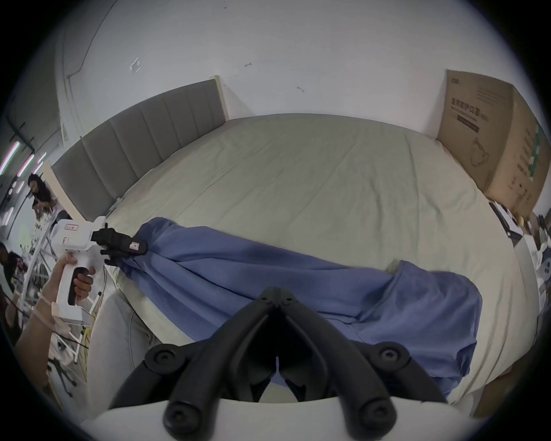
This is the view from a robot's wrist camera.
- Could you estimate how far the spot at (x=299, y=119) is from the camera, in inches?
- 31in
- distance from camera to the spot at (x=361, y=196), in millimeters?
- 308mm
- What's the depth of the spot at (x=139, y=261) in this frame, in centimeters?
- 24cm
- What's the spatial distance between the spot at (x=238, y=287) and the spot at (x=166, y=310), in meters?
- 0.13m
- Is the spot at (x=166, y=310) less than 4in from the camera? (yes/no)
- no
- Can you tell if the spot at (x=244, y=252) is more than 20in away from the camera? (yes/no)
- no
